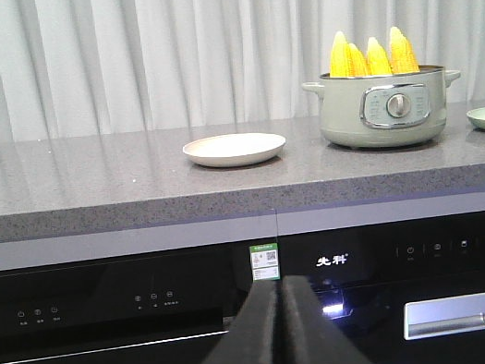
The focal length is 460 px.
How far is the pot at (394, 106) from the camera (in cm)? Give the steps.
Actual size ≈ 22.5 cm
Edges: (320, 113), (445, 102)
Size in the image = √((445 - 320)² + (113 - 102)²) = 125 px
Distance from the camera = focal length × actual size / size in the image = 460 × 22.5 / 125 = 82.8 cm
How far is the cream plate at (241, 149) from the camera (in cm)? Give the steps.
Actual size ≈ 18.7 cm
Edges: (185, 153), (282, 147)
Size in the image = √((282 - 185)² + (153 - 147)²) = 97 px
Distance from the camera = focal length × actual size / size in the image = 460 × 18.7 / 97 = 88.7 cm
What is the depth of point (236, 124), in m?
1.26
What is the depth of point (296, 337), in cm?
8.9
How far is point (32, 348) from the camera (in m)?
0.72
